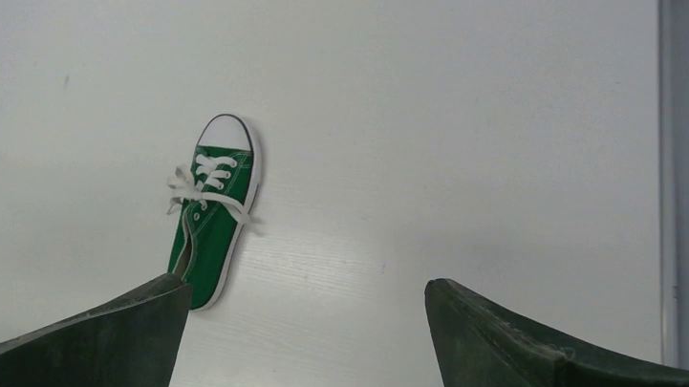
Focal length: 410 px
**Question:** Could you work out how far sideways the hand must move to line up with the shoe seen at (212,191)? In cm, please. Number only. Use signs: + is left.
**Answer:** 12.2

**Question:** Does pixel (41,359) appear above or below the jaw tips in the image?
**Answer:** below

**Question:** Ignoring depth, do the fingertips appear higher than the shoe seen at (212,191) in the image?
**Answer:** no

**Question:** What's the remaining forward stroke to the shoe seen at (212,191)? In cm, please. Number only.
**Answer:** 28.2

